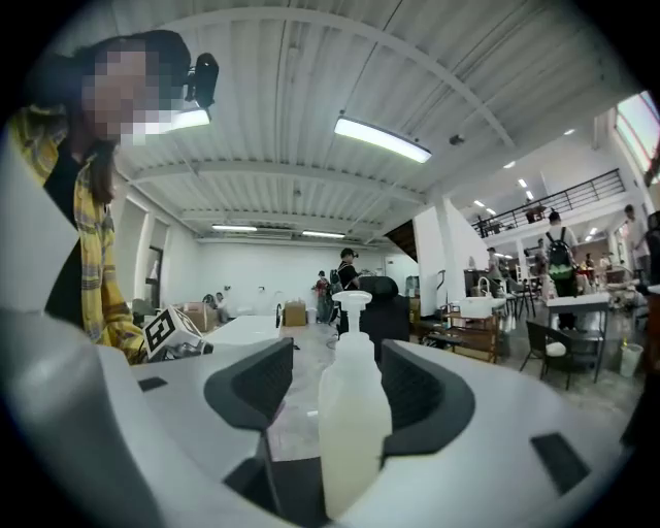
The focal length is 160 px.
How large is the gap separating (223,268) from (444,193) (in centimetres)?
632.6

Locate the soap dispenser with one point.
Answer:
(353,414)

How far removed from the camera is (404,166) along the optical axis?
2177 mm

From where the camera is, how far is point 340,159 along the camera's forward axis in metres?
2.12

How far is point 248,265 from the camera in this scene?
4.79 metres

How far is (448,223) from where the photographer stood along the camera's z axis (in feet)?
7.63

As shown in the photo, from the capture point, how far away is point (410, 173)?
228.4 centimetres

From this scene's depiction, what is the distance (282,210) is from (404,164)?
9.547ft

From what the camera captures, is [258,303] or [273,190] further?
[258,303]

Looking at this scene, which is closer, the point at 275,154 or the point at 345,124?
the point at 345,124

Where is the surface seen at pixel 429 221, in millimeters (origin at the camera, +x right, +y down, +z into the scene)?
(2317, -1046, 3347)

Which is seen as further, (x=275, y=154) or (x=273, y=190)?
(x=273, y=190)

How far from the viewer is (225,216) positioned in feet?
11.03

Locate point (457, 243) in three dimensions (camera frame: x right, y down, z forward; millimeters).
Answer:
(2159, -359, 2288)

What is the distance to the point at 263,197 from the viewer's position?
3.04 metres

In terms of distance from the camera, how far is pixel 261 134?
5.051ft

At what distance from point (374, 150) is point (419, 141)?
0.64 metres

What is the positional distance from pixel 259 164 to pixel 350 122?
154.2 centimetres
